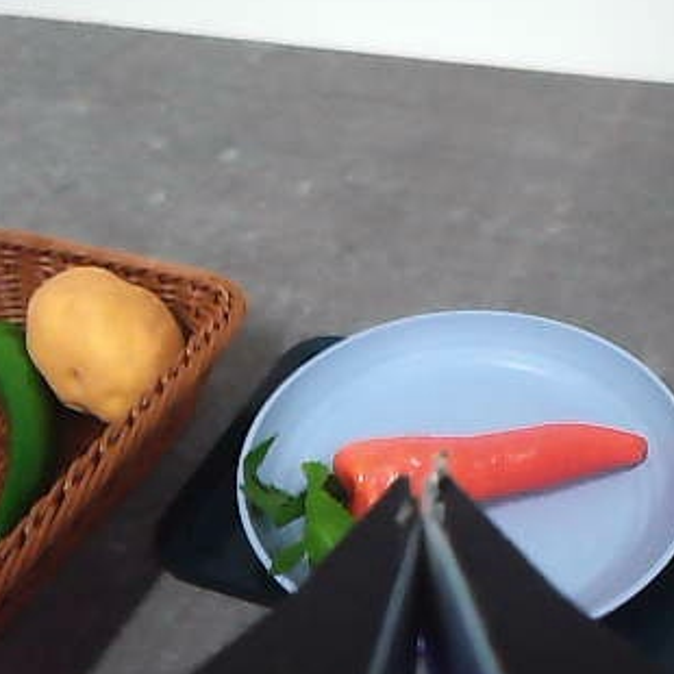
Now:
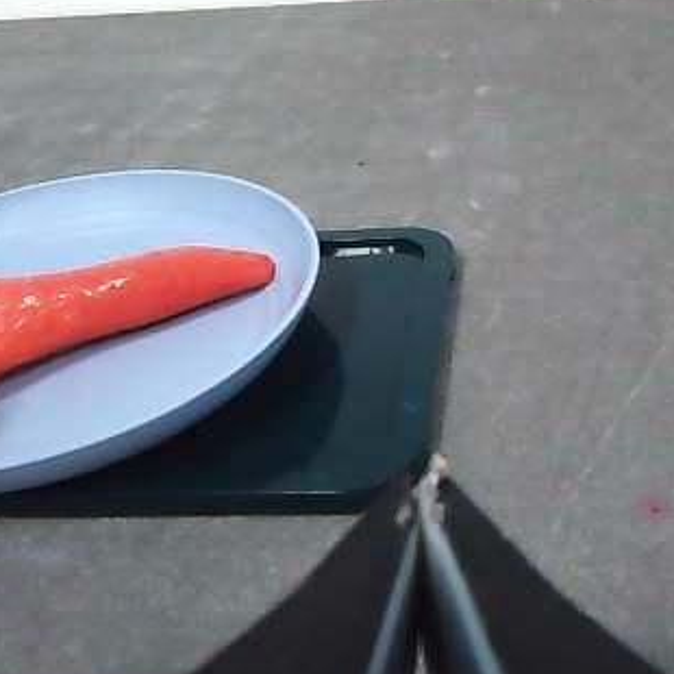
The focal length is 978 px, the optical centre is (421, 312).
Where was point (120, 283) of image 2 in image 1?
[524, 458]
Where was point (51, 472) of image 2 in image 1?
hidden
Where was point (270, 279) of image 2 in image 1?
[643, 459]
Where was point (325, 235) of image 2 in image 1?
out of view
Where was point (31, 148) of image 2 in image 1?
[409, 229]
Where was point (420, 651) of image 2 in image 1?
on the gripper
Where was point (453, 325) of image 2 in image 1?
out of view
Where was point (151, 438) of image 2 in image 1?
hidden
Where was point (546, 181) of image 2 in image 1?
out of view
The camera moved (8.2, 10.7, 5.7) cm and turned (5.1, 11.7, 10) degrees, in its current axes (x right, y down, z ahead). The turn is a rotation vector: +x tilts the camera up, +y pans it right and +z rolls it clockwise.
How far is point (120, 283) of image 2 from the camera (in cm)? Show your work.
Same point in image 1: (524, 458)
Lens distortion: small
Without the rotation = (524, 458) rotated by (-5.1, -11.7, -10) degrees = (356, 545)
Parallax in y = 545 - 283 = 262 px
Pixels from centre = 545 - 312 = 233 px
Depth = (focal length * move down - pixels from centre * move ahead) / parallax = (978 * 10.7 - 233 * 5.7) / 262 = (10464.6 - 1328.1) / 262 = 9136.5 / 262 = 34.9 cm
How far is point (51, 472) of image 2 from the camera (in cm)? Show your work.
Same point in image 1: hidden, so can't triangulate
Depth: about 28.7 cm
